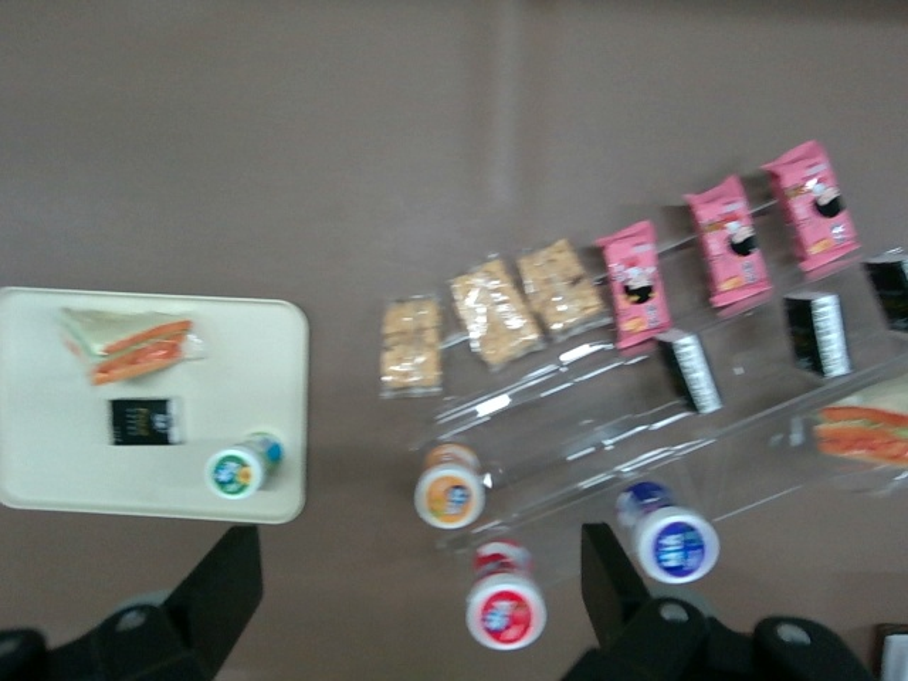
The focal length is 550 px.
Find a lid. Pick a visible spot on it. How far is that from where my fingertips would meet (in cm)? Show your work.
Where the fingertips would meet: at (425, 529), depth ≈ 15.5 cm
Lid: at (505, 606), depth ≈ 41.6 cm
Forward = object depth − fingertip depth = 41.6 − 15.5 = 26.1 cm
Right of the fingertips ≈ 4.5 cm
Down from the fingertips ≈ 15.0 cm
Total distance = √(forward² + right² + down²) = √(26.1² + 4.5² + 15.0²) = 30.4 cm
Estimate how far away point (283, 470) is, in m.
0.649
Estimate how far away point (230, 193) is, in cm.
62.6
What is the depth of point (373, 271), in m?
0.629
